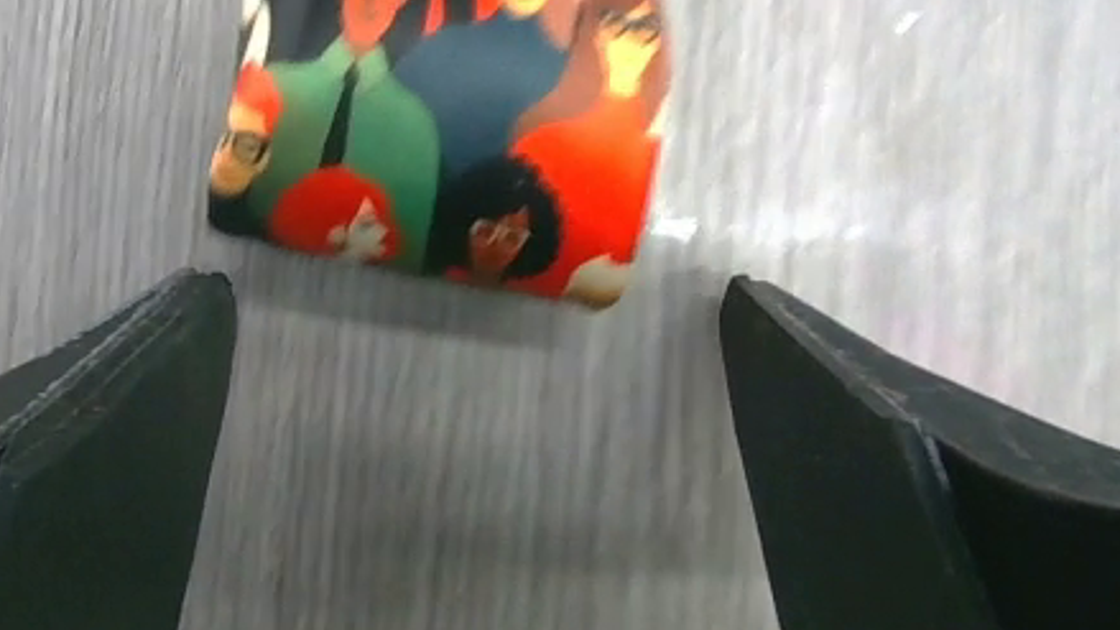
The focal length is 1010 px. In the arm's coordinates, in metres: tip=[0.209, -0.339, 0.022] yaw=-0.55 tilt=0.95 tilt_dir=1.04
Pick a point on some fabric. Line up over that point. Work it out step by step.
Fabric: pixel (450, 98)
Going straight down, the gripper lands at: (479, 299)
Error right in the image ≈ -0.003 m
Error up in the image ≈ 0.028 m
Image right, in the arm's axes = (cos(yaw), sin(yaw)) = (cos(-0.55), sin(-0.55)) = (0.853, -0.523)
Image up, in the arm's axes = (-sin(yaw), cos(yaw)) = (0.523, 0.853)
Move = error right × image right + error up × image up = -0.003 × (0.853, -0.523) + 0.028 × (0.523, 0.853) = (0.012, 0.025) m
Target = tip + move = (0.209, -0.339) + (0.012, 0.025) = (0.221, -0.314) m
Length of the move = √(0.012² + 0.025²) = 0.028 m
Already lined up (within 0.02 m)? 0.028 ≥ 0.02, so no
